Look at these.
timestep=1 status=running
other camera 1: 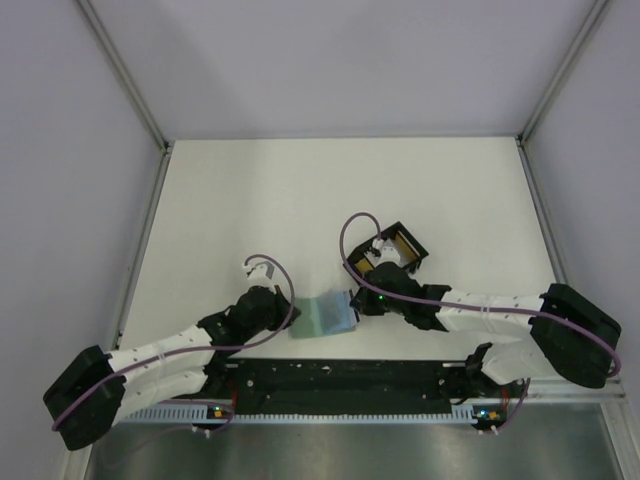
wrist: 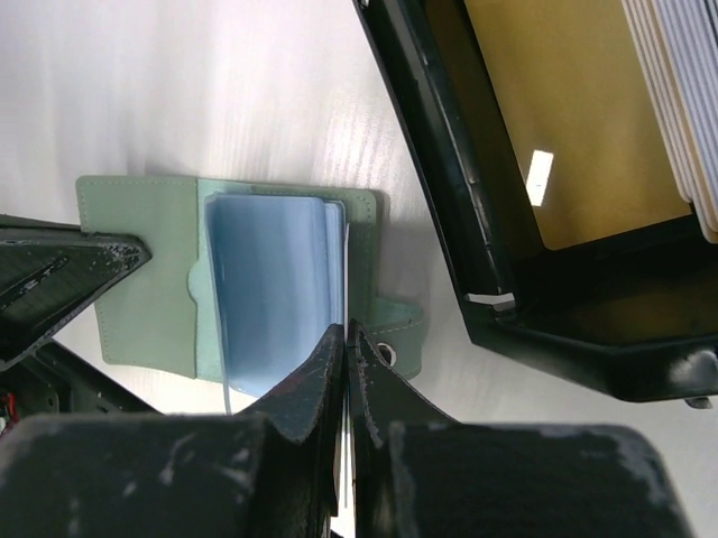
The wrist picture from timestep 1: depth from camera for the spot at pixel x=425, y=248 About 0.164 m
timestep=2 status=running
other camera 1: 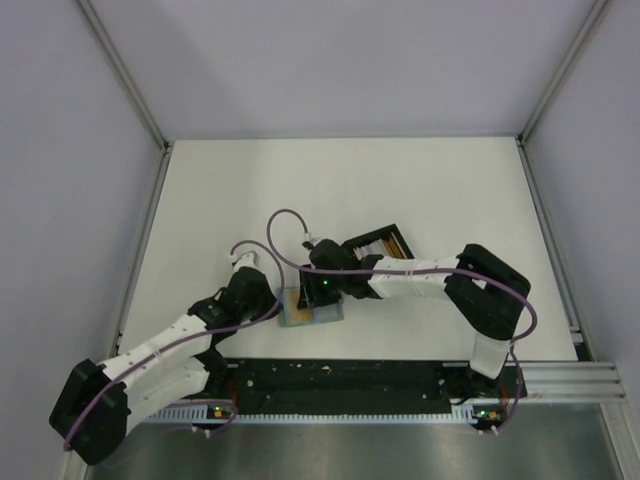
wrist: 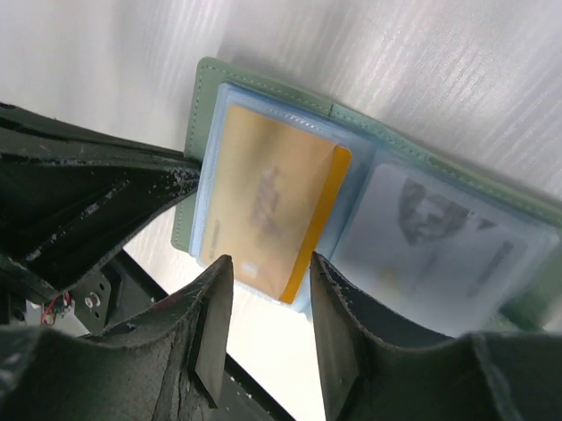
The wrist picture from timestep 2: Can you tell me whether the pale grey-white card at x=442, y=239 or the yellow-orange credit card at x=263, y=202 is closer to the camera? The pale grey-white card
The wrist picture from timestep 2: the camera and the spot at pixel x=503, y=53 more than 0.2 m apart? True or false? False
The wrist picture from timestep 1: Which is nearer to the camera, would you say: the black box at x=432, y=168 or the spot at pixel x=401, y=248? The black box at x=432, y=168
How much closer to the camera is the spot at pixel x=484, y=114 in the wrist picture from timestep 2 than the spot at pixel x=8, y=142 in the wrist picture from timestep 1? 0.184 m
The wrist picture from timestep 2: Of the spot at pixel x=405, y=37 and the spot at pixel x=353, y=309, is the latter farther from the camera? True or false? False
